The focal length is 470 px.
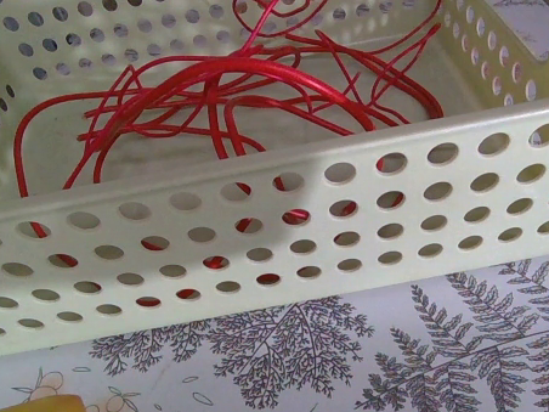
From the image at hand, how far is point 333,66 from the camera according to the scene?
0.297 metres

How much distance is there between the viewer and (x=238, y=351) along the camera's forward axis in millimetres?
178

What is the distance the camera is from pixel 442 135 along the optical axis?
12.4 cm

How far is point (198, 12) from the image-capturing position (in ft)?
0.980

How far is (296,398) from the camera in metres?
0.161

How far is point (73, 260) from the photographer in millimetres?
155

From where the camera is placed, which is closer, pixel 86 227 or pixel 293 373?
pixel 86 227

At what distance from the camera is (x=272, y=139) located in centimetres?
26.0

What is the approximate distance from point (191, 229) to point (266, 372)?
0.064 meters

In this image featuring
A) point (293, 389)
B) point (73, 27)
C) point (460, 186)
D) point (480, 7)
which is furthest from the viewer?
point (73, 27)

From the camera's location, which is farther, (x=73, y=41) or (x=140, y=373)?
(x=73, y=41)

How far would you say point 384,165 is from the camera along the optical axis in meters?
0.136

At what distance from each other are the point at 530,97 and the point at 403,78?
85mm

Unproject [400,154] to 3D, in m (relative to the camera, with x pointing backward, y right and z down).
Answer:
(-0.133, 0.036, -0.014)

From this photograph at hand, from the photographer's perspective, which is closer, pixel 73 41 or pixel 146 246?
pixel 146 246

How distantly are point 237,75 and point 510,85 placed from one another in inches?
6.41

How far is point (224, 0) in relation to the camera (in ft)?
0.968

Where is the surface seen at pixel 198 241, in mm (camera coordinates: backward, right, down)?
(-152, -24, 11)

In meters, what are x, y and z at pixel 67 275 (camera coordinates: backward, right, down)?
(-0.155, -0.066, 0.022)

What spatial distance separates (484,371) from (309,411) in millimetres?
62

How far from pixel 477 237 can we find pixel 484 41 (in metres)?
0.120

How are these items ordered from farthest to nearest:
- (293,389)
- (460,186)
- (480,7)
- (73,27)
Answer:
1. (73,27)
2. (480,7)
3. (293,389)
4. (460,186)

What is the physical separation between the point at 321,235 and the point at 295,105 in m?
0.140
